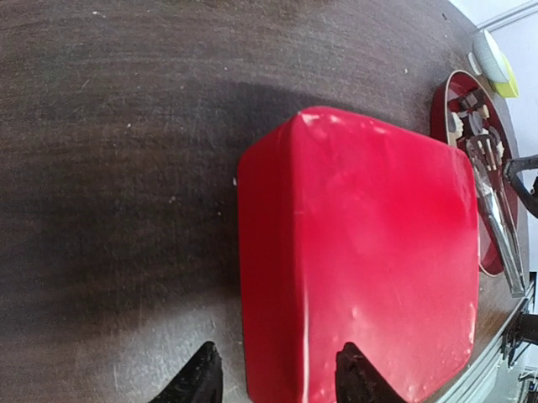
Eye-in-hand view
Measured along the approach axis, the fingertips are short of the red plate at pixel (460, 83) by 0.33 meters.
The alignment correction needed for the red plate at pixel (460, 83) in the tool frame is 0.28 meters to the right and 0.12 meters up.
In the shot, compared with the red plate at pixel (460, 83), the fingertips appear lower.
